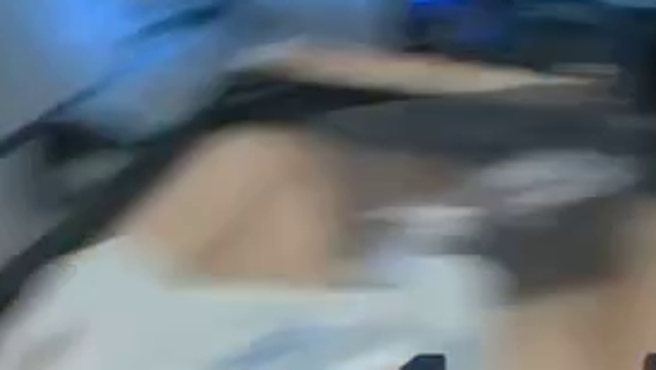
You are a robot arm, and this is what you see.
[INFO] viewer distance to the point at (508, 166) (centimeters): 51.7
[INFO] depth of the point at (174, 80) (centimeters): 295.7
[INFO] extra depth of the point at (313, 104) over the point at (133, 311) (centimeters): 28.6
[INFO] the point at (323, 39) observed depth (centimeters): 318.6
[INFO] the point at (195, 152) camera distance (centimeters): 64.1
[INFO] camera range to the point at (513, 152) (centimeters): 53.0
